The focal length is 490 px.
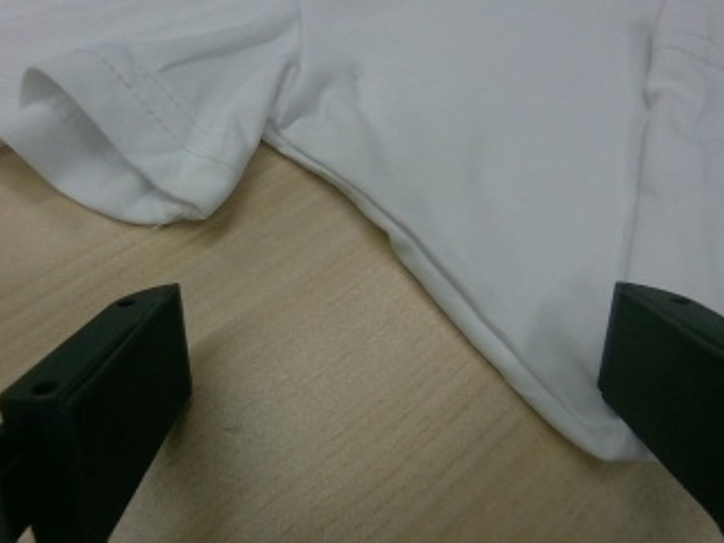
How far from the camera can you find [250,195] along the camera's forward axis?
0.428ft

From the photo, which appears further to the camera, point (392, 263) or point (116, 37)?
point (116, 37)

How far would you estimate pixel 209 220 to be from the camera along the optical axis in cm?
12.6

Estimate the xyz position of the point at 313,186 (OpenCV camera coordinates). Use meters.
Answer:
(-0.013, -0.023, 0.132)

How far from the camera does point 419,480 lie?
9.8cm

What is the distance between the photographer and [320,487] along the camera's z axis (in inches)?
3.80

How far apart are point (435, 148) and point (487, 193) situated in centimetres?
2.0

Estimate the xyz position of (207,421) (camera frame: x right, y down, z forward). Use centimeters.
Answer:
(-3.2, 3.1, 10.2)

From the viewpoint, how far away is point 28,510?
0.06 m

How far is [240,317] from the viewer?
11.4 centimetres

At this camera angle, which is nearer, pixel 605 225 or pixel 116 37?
pixel 605 225

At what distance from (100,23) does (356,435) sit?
15.8 centimetres

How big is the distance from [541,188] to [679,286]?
4.1 cm

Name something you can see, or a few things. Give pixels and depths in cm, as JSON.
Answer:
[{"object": "shirt", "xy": [464, 136], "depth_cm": 14.1}]

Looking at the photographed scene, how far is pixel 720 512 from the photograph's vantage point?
67mm

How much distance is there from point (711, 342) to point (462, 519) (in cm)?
5.5

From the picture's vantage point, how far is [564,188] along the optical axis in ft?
0.44

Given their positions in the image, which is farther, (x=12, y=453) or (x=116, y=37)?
(x=116, y=37)
